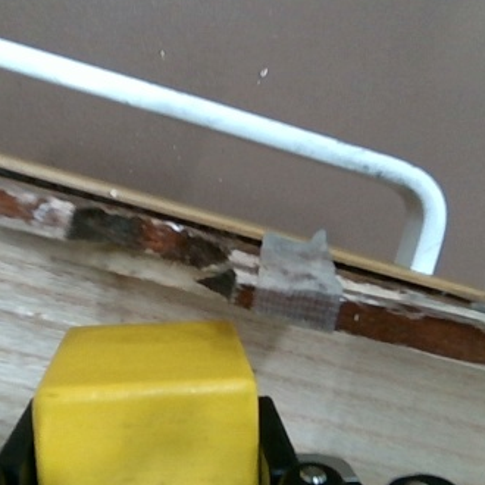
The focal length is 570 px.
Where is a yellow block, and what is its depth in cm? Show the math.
Location: (146, 410)
Edge pixels: (36, 443), (256, 443)
Span in the image = 256 - 36 = 220 px
True span ≈ 4.9 cm
Depth = focal length × true span / span in the image = 570 × 4.9 / 220 = 12.7 cm
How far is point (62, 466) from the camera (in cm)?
12.3
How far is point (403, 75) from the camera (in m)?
0.308
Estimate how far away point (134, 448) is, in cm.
12.4
